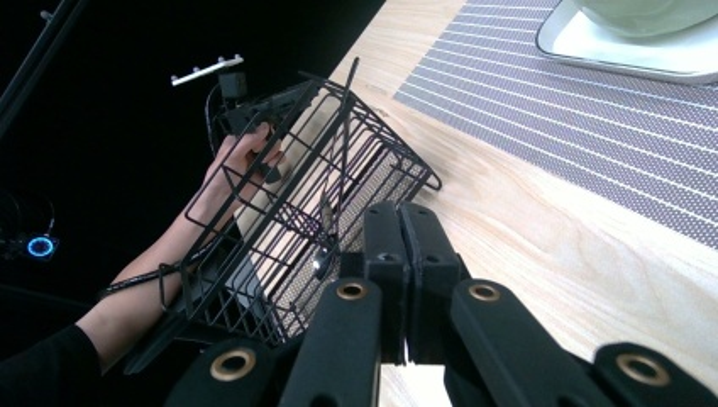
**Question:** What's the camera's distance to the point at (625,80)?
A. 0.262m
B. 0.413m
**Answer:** A

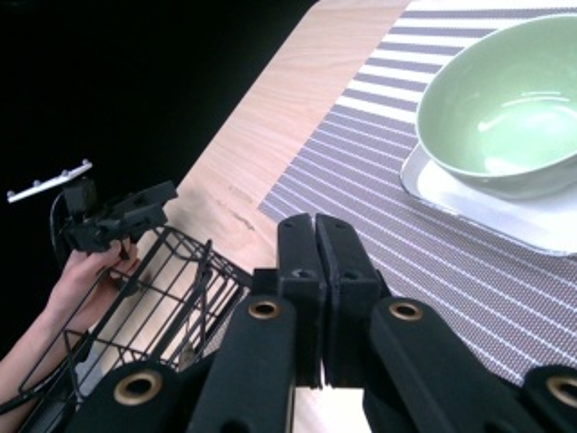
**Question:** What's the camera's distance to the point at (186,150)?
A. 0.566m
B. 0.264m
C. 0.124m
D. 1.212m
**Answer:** D

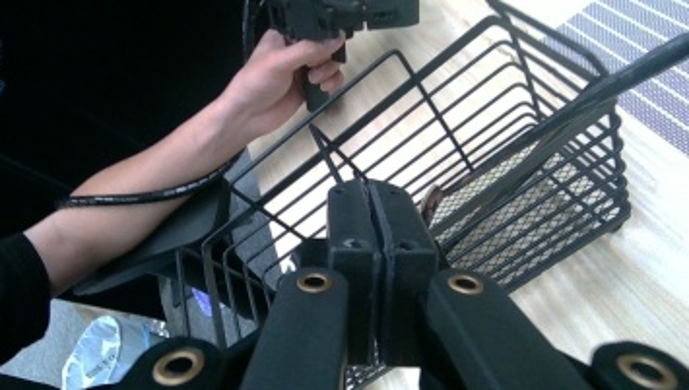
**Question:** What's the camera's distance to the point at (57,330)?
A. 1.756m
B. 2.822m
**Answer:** A

